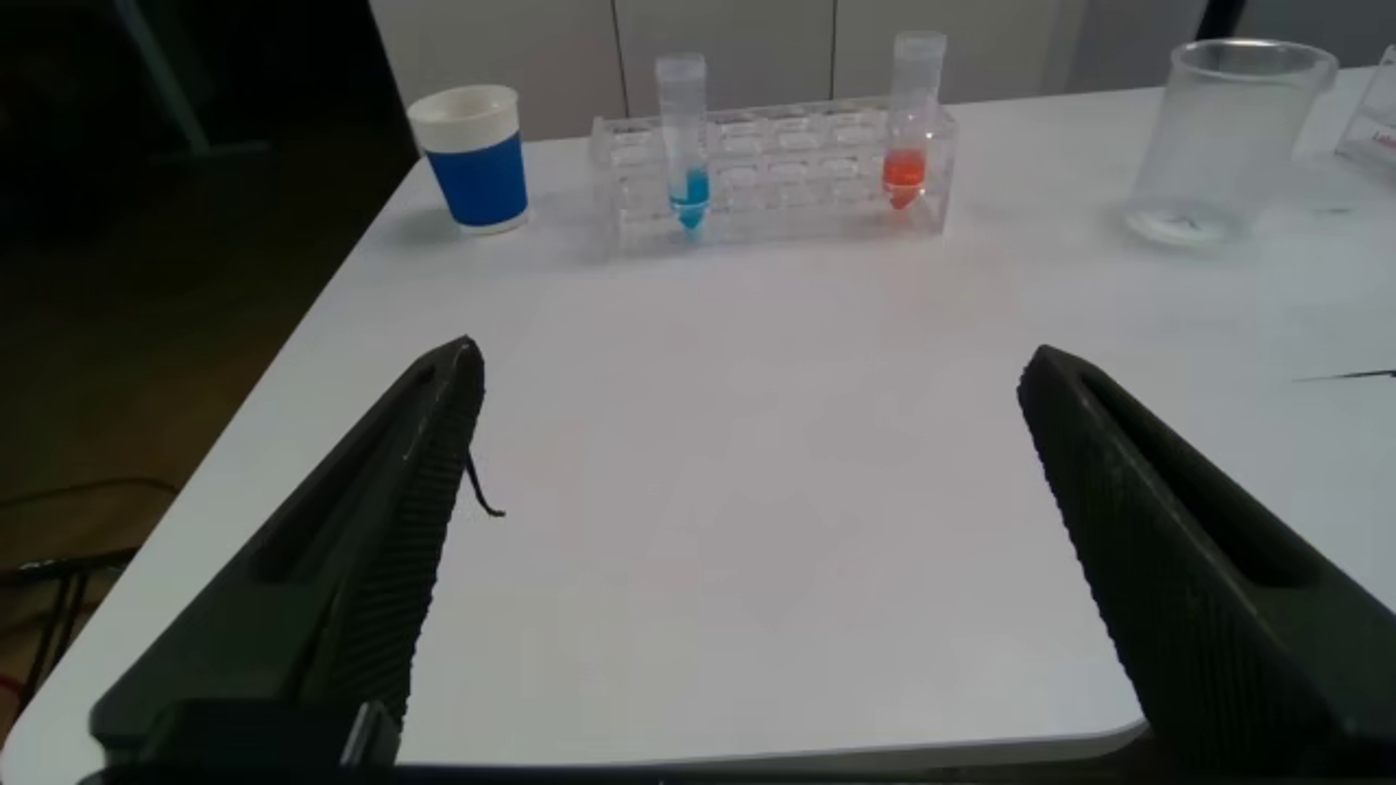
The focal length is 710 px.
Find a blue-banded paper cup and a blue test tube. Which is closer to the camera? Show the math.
Blue-banded paper cup: pixel (487, 182), depth ≈ 51.1 cm
Blue test tube: pixel (681, 68), depth ≈ 43.7 cm
Compare the depths: 43.7 < 51.1
Closer: blue test tube
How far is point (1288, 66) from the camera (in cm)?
41.4
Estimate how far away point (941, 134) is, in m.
0.454
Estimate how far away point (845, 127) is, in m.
0.500
